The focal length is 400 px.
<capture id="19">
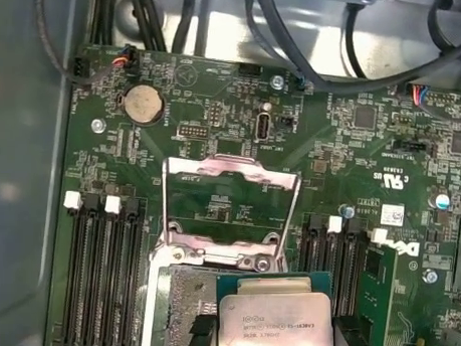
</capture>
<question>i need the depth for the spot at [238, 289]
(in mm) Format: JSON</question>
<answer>{"value_mm": 154}</answer>
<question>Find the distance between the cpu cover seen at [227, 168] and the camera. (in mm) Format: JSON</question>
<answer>{"value_mm": 217}</answer>
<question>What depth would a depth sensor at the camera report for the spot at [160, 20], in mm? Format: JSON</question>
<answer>{"value_mm": 238}</answer>
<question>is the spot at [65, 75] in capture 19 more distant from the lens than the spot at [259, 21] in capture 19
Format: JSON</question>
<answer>{"value": false}</answer>
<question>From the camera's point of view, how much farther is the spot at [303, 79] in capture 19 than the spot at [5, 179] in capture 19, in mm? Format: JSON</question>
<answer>{"value_mm": 33}</answer>
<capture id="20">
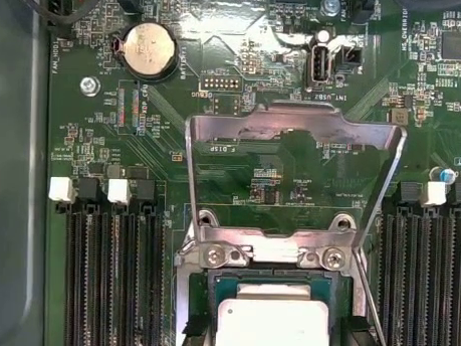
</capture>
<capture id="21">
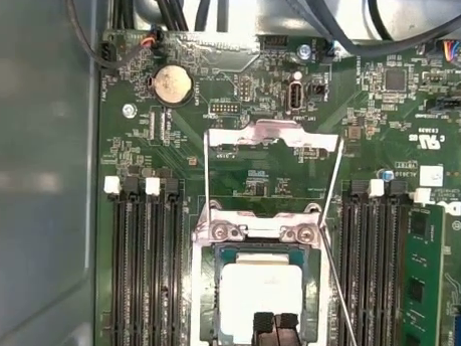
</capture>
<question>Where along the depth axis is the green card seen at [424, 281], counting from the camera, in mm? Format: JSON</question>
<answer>{"value_mm": 194}</answer>
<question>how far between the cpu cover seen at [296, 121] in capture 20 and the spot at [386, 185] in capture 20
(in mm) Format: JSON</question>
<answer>{"value_mm": 44}</answer>
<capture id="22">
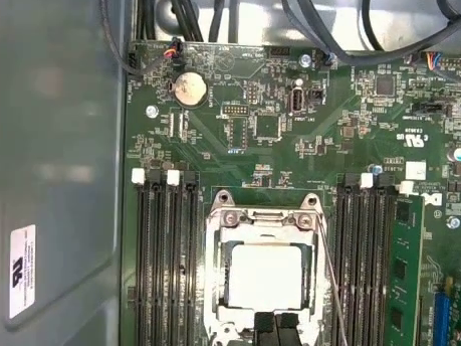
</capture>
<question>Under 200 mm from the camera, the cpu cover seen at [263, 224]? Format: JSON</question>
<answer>{"value": false}</answer>
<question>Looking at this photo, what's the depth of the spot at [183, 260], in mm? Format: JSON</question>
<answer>{"value_mm": 252}</answer>
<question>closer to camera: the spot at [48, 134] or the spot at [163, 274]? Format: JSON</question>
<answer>{"value": "spot at [48, 134]"}</answer>
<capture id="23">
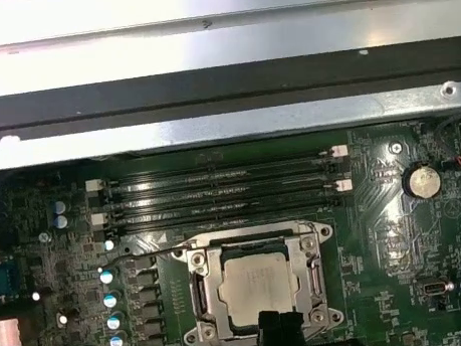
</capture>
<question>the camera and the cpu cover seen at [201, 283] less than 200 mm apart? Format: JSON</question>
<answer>{"value": false}</answer>
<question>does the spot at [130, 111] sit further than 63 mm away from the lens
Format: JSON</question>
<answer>{"value": true}</answer>
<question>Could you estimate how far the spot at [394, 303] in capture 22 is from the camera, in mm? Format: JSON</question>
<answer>{"value_mm": 236}</answer>
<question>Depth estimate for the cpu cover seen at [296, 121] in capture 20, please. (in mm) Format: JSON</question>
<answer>{"value_mm": 158}</answer>
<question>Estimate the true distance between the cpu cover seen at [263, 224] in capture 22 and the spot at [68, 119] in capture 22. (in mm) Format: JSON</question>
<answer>{"value_mm": 126}</answer>
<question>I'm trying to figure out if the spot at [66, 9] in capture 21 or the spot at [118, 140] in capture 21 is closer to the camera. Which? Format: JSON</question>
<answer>{"value": "spot at [66, 9] in capture 21"}</answer>
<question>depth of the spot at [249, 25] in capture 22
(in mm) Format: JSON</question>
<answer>{"value_mm": 264}</answer>
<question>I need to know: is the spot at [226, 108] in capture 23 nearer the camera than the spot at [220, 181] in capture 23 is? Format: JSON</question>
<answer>{"value": true}</answer>
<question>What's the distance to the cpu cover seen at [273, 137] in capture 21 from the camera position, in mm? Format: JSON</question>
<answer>{"value_mm": 217}</answer>
